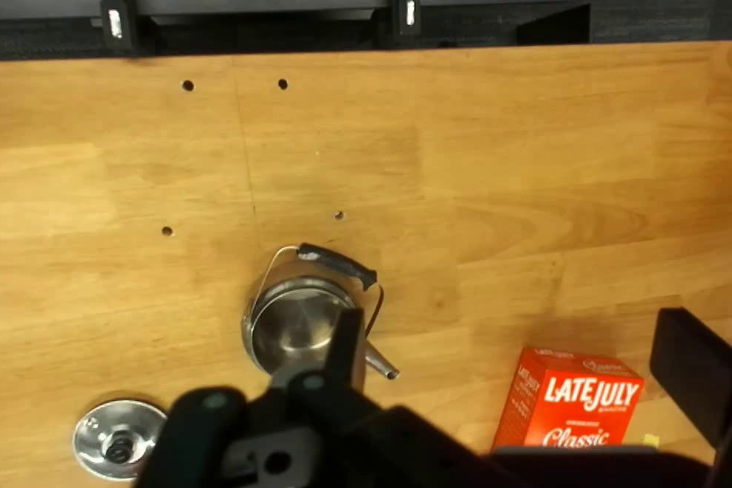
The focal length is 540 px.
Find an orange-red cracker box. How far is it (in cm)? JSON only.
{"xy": [573, 396], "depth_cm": 60.0}
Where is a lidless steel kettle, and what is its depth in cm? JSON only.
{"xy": [317, 283], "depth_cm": 48.7}
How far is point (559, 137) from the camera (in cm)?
56.0
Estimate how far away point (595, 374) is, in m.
0.603
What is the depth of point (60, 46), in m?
0.843
